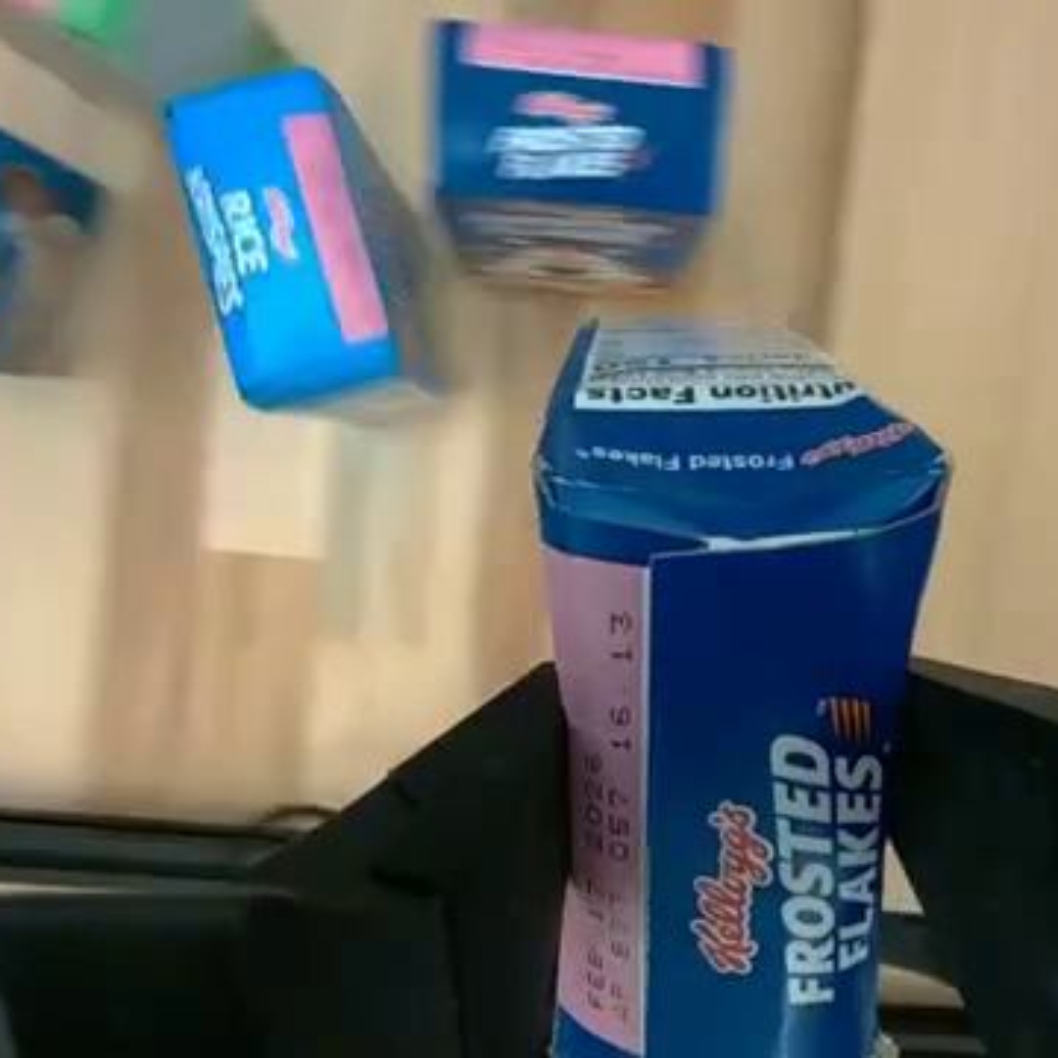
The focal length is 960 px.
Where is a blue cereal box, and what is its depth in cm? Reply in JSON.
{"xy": [580, 121], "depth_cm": 23.1}
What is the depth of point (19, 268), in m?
0.301
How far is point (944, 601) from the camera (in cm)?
33.8
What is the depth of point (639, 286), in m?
0.333
